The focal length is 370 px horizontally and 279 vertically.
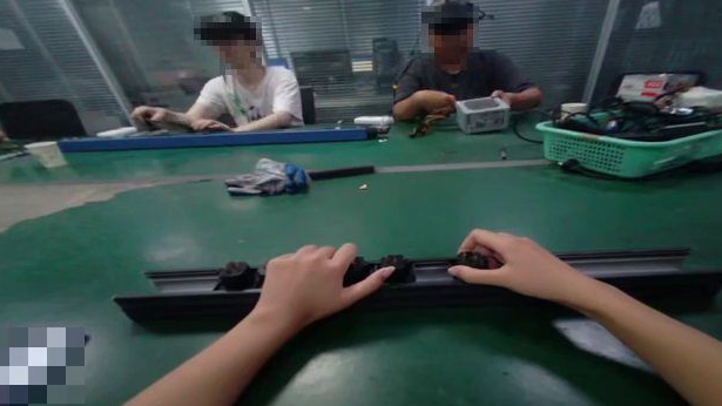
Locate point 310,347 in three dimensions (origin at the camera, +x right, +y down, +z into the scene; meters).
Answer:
(-0.048, 0.183, 0.327)

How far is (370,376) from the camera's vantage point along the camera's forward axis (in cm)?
28.1

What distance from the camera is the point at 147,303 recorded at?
0.394 m

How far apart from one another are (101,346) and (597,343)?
0.505m

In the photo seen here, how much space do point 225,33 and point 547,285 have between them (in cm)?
178.7

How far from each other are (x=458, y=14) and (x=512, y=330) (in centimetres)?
160.7

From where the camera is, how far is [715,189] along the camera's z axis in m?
0.638

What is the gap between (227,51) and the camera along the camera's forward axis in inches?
70.52

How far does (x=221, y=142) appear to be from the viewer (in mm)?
1445

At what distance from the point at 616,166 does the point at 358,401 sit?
755 millimetres

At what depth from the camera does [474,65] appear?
5.444 feet

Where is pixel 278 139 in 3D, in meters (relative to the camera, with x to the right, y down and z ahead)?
(-0.275, -0.273, 1.382)

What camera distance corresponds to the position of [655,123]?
2.899ft

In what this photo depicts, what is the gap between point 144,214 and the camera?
746mm

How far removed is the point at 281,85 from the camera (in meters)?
1.783

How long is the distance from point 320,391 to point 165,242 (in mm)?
453

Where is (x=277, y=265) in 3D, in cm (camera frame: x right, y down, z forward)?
(-7.8, 8.0, 34.8)
